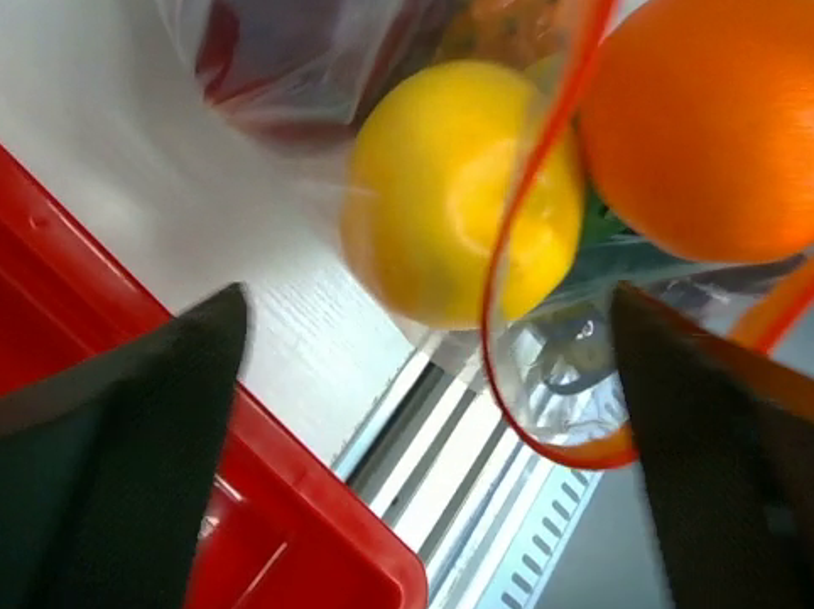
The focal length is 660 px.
Operator: Determine the axial distance between the fingertips and the yellow pear. Report lengths in cm. Use a full sentence.
Robot: Only counting the approach direction, the yellow pear is forward of the fingertip plane by 2.3 centimeters.
Operator: Determine the axial distance between the fingertips and the orange. Report lengths in cm. Use a full sentence.
Robot: Only counting the approach direction, the orange is forward of the fingertip plane by 2.7 centimeters.
Operator: Give the horizontal offset in the image from the fingertips to the orange. Report lengths in cm. Use a full sentence.
Robot: The left/right displacement of the orange relative to the tool tip is 7.0 centimeters to the right.
